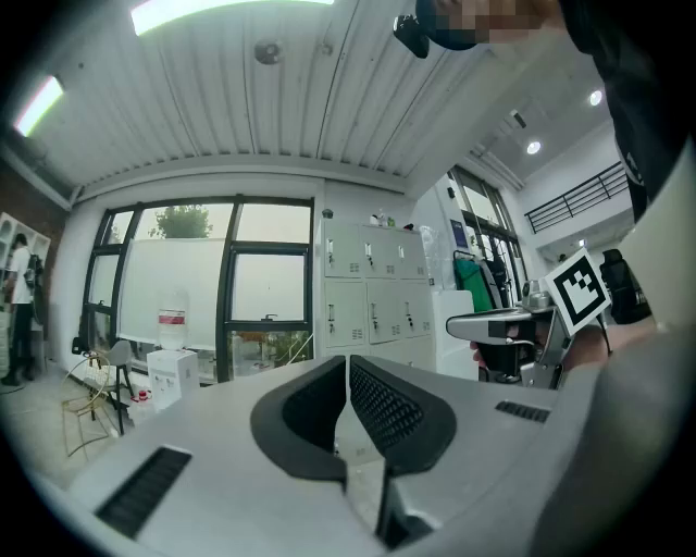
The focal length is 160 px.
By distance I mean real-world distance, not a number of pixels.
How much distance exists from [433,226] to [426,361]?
1.861m

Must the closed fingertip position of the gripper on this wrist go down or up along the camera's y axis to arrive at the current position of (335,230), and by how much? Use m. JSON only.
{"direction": "up", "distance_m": 0.399}

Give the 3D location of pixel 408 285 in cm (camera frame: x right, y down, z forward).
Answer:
(49.4, 8.0, 129.3)

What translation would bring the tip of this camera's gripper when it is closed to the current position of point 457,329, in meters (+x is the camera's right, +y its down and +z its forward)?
(0.136, 0.017, 0.078)

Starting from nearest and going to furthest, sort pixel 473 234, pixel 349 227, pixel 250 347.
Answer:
pixel 349 227 → pixel 250 347 → pixel 473 234

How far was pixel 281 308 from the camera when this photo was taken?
1689 millimetres

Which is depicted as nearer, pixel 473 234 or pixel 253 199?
pixel 253 199

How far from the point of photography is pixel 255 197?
6.102 feet

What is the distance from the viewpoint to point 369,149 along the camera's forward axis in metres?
1.718

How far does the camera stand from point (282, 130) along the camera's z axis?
1345 millimetres

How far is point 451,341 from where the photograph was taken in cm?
123.3

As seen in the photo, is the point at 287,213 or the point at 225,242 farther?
the point at 287,213

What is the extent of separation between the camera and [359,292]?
45.61 inches

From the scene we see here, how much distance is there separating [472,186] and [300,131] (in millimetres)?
4858

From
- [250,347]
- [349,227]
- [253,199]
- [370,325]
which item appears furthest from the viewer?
[253,199]

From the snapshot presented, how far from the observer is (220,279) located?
149.8 centimetres

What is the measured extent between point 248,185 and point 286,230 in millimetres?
729

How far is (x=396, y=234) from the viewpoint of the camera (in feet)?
4.528

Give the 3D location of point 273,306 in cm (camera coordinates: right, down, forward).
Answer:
(-79.6, 32.9, 167.2)

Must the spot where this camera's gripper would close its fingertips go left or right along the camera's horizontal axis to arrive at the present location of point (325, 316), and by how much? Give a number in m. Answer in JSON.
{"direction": "left", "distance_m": 0.151}

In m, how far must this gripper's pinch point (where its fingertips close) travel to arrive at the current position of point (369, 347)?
1.084

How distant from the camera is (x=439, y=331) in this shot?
124.7cm

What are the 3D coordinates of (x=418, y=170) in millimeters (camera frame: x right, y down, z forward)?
(941, -1410, 1883)

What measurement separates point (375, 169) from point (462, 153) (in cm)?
108.7

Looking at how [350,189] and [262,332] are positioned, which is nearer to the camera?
[262,332]

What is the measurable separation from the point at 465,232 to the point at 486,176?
3854 mm

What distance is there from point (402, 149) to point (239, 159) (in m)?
1.943
